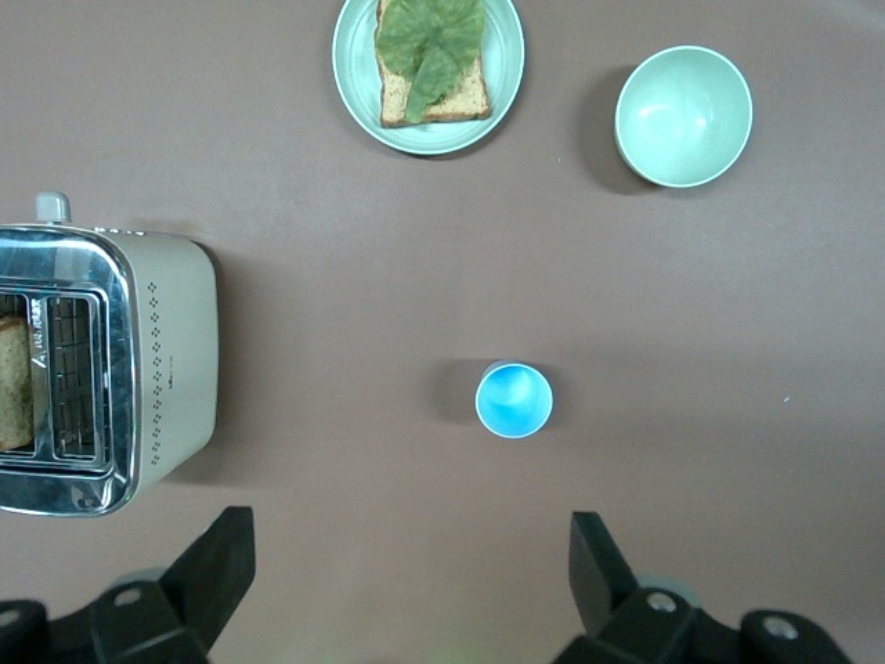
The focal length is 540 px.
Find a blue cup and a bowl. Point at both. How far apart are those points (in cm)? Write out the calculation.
Blue cup: pixel (515, 394), depth ≈ 60.5 cm
Bowl: pixel (683, 114), depth ≈ 56.8 cm
Offset in the image plane ≈ 35.1 cm
Depth offset = 60.5 - 56.8 = 3.7 cm
Straight-line distance = √(offset in the image plane² + depth offset²) = √(35.1² + 3.7²) = 35.3 cm
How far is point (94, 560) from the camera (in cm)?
66.1
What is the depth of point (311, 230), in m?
0.602
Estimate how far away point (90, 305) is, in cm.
43.9
